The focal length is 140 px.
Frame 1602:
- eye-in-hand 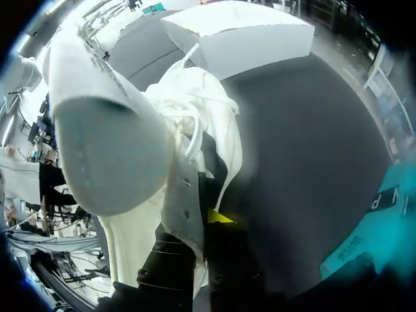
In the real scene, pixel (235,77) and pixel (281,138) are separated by 5.6 in, point to point.
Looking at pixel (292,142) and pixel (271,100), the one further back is pixel (271,100).
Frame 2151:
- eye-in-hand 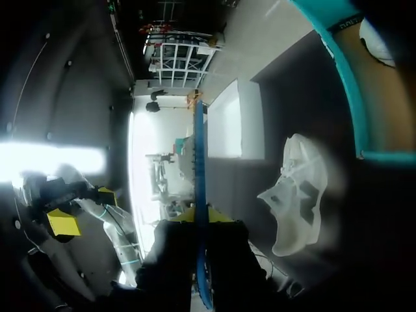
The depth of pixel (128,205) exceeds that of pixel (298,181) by 167.8 in.
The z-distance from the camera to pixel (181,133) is 184.5 in.
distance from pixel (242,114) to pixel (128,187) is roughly 210.0 in
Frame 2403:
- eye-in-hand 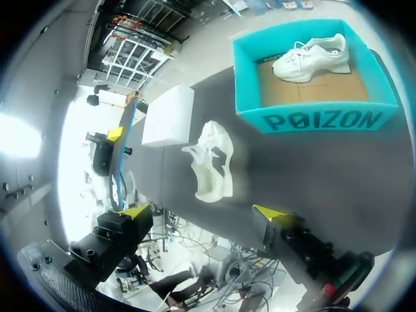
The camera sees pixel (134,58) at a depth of 116.7 in.
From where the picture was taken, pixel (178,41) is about 102.6 in away.
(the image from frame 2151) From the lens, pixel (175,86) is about 178.2 in away.
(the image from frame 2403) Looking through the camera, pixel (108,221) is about 2.4 in away.
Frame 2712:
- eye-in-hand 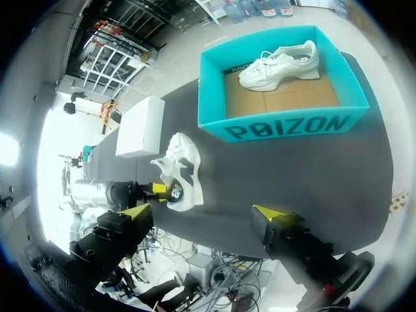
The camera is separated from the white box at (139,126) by 24.0 in.
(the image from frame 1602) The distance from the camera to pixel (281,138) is 6.7 in.
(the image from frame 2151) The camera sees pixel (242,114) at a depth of 16.6 in.
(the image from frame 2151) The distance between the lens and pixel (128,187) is 182.5 in.
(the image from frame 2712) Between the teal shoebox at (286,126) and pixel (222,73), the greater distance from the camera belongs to pixel (222,73).
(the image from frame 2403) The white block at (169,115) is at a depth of 24.3 in.
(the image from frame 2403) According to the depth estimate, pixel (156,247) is 92.1 in from the camera.
